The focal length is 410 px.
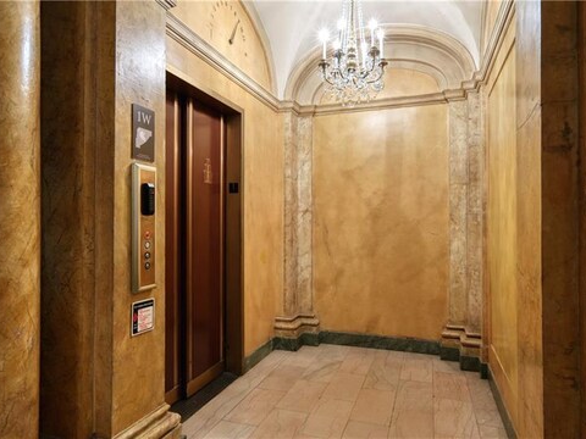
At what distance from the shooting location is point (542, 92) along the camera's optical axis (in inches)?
61.5

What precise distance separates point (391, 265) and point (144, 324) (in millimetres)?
3025

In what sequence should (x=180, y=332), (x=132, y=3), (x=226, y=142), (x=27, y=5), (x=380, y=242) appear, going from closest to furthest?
(x=27, y=5)
(x=132, y=3)
(x=180, y=332)
(x=226, y=142)
(x=380, y=242)

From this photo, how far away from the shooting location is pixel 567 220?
1543 millimetres

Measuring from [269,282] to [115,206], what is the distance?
2.58 metres

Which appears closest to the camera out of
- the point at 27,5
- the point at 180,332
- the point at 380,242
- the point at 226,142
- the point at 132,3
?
the point at 27,5

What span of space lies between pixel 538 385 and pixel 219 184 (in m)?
2.98

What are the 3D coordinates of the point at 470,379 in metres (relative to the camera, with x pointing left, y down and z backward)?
(-1.63, 1.48, -3.72)

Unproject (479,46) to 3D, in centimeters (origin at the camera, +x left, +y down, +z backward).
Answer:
(-180, -167, -390)

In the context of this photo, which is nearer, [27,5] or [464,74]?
[27,5]

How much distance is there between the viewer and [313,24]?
4.22 m

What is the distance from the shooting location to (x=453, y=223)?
4.27m

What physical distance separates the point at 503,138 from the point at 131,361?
2.78 meters

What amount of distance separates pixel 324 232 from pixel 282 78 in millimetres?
1826

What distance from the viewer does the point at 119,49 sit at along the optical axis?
2051mm

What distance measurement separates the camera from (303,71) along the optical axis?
4663 millimetres

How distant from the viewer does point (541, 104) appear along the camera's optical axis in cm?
157

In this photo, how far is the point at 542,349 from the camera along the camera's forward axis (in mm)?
1565

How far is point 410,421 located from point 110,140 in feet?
8.89

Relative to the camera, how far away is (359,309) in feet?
15.4

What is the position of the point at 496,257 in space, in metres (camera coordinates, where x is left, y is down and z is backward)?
(-1.65, 0.31, -3.28)

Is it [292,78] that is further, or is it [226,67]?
[292,78]

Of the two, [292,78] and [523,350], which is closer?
[523,350]
